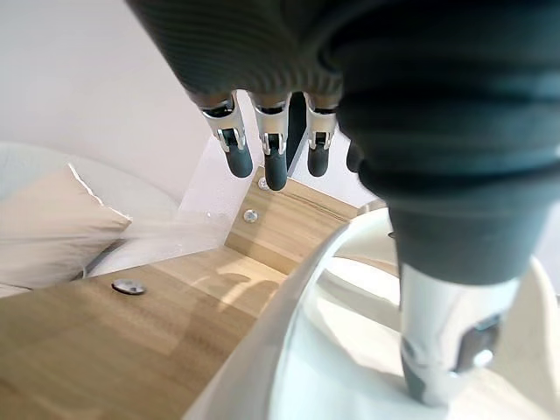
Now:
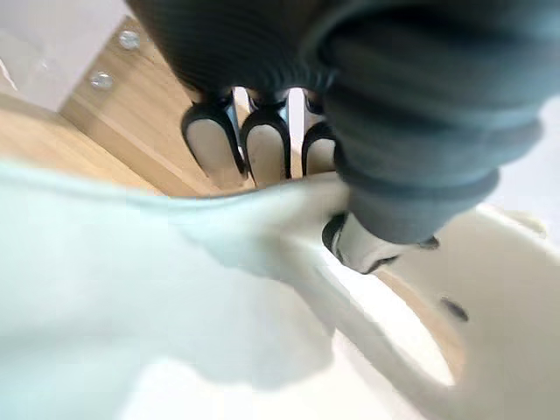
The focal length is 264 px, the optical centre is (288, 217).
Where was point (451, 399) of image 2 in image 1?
out of view
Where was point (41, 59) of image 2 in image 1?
[210, 212]
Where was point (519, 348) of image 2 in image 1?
out of view
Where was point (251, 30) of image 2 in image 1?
on the gripper
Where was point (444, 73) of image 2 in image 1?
on the gripper
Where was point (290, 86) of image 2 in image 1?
on the gripper
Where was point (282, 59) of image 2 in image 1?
on the gripper
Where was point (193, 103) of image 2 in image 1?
on the gripper
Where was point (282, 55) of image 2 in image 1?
on the gripper
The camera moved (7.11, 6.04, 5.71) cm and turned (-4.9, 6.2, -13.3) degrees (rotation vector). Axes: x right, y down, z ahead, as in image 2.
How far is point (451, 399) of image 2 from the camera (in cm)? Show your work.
Match in image 1: out of view, so can't triangulate
Depth ≈ 12.4 cm
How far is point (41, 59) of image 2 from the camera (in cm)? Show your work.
Match in image 1: (210, 212)
Lens distortion: small
With the camera's turn undone = (210, 212) rotated by (4.9, -6.2, 13.3) degrees = (183, 167)
Parallax in x = 183 − 41 = 142 px
Pixels from centre = 183 − 288 = -105 px
Depth = (focal length × move right − pixels from centre × move ahead) ÷ parallax = (264 × 7.11 − (-105) × 5.71) ÷ 142 = (1877.04 − (-599.55)) ÷ 142 = 2476.59 ÷ 142 = 17.4 cm
